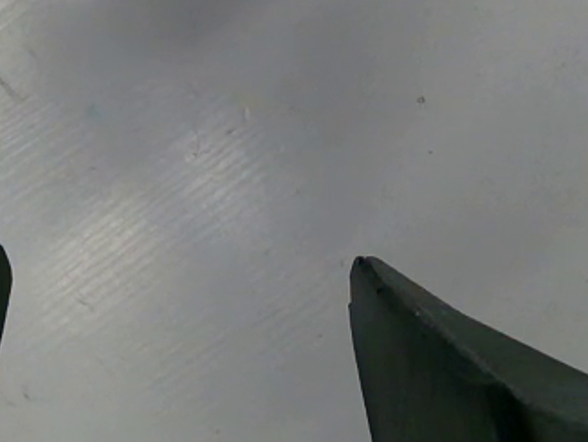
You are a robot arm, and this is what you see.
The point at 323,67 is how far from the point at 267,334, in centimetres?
11.8 centimetres
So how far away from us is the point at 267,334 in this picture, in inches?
12.3 inches
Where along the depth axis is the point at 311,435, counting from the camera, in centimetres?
34.0 centimetres
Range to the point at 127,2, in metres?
0.245 metres
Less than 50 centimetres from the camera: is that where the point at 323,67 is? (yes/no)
yes
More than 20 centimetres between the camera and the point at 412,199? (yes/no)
yes
